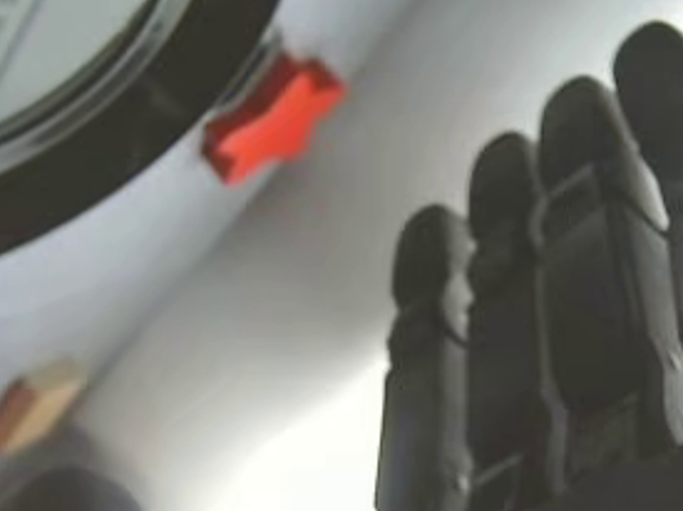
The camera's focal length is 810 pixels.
What is the distance between the camera and the spot at pixel [343, 122], in inches? Answer: 14.9 inches.
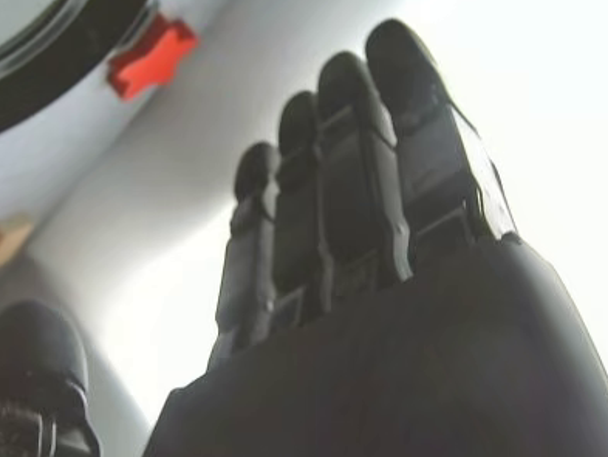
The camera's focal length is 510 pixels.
What is the distance between the camera and the spot at pixel [0, 268], in inches? Answer: 17.6 inches.
